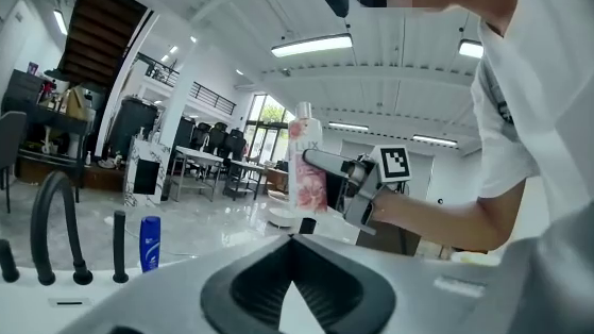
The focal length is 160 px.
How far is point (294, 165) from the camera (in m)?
0.28
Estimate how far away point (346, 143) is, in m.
5.18
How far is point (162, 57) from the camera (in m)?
5.52
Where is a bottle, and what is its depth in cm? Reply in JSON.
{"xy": [306, 180], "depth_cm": 27.6}
